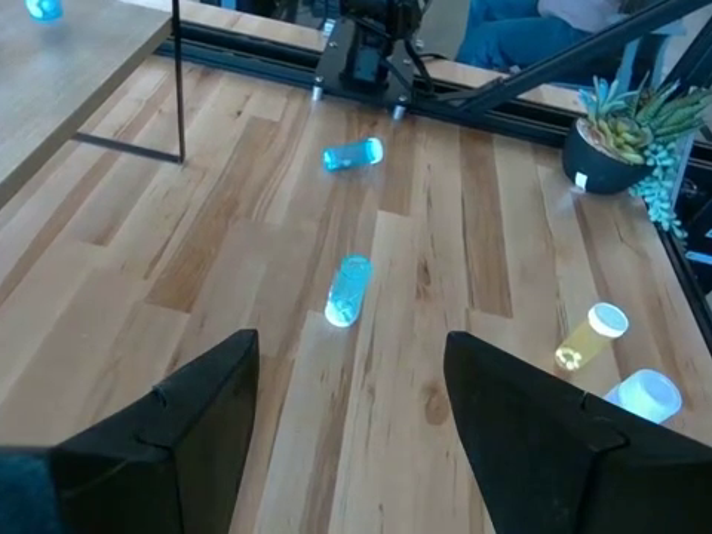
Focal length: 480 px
Is the distance from the camera to the surface at 350,174 greater than the distance to the surface at 163,263?
Yep
So how far away from us is the surface at 626,401 in this picture in cm?
33.7 centimetres
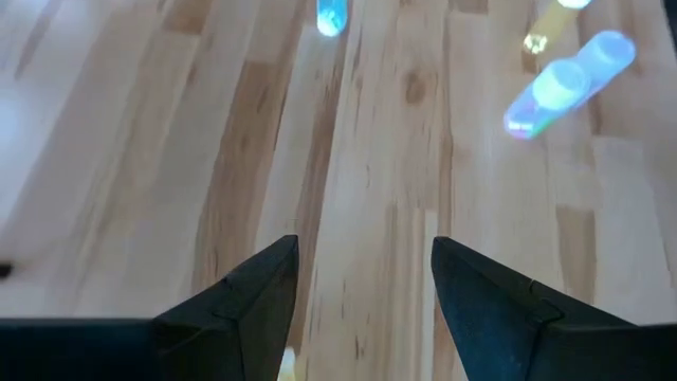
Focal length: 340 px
Is the distance from the camera to the surface at 525,51 greater than the distance to the surface at 608,60?
Yep
So how far away from us is the surface at 114,340 in this picture in cm?
3.4 centimetres
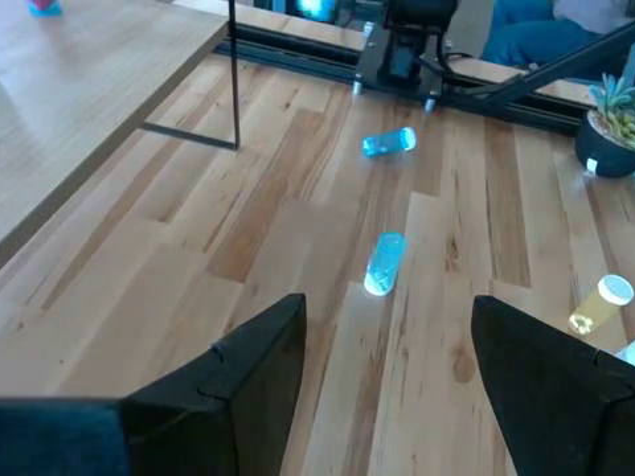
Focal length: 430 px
Is the distance from the camera to the surface at 139,296 greater than the distance to the surface at 248,57?
Nope
So how far away from us is the surface at 446,21 in this picture in cm?
54.3 centimetres
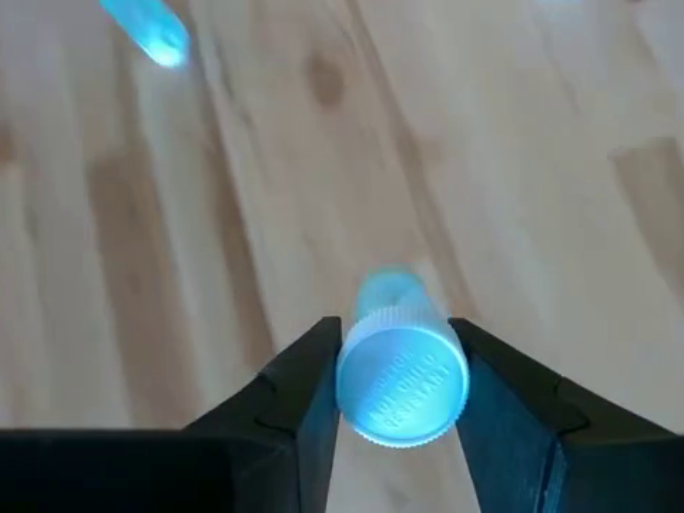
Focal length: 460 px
Is the distance from the camera to the surface at 466,197 greater than the distance to the surface at 20,388?
Nope
So how far away from us is the surface at 127,187 in this picture in cm?
26.5 centimetres
